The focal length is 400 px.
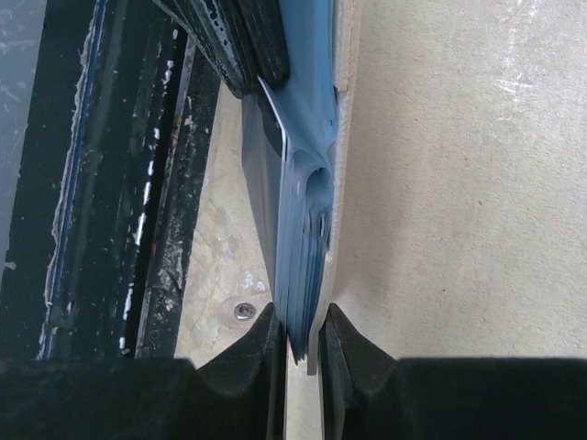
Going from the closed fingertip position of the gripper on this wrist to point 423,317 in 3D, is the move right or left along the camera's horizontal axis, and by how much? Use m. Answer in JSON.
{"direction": "right", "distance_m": 0.053}

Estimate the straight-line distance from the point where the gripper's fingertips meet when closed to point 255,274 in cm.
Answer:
6.5

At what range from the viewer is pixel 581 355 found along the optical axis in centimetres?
14.7

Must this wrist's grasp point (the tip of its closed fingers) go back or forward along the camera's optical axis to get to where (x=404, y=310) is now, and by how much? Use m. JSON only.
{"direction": "forward", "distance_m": 0.028}

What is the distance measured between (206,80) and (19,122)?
0.481 feet

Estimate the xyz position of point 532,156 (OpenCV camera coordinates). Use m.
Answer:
(0.097, -0.026, 0.156)

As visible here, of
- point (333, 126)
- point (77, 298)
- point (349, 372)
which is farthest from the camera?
point (77, 298)

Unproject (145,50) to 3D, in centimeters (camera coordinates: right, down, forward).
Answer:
(-8.8, -10.0, 24.0)

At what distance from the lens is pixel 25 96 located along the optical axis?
276 millimetres

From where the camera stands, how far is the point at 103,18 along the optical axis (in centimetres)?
25.1

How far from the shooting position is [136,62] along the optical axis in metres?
0.242

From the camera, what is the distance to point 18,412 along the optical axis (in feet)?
0.104

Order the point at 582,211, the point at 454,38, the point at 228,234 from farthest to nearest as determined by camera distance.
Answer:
the point at 228,234
the point at 454,38
the point at 582,211

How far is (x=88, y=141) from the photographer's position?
0.834 feet

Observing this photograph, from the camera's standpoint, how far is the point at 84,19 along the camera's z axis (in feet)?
0.839

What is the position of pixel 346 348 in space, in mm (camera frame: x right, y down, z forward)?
(12, 29, 90)

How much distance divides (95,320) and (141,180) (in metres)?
0.092

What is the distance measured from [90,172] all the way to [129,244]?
5.4 centimetres

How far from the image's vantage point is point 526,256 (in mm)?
156

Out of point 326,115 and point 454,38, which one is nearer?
point 326,115

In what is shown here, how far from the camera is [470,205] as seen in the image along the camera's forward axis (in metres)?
0.166

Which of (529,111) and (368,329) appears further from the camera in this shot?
(368,329)

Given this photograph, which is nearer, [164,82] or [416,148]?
[416,148]

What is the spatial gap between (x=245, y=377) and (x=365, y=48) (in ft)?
0.542

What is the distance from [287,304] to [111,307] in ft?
0.567

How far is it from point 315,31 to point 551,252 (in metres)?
0.124

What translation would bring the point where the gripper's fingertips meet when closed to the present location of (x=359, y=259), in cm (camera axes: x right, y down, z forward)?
(2.6, -1.0, 3.7)
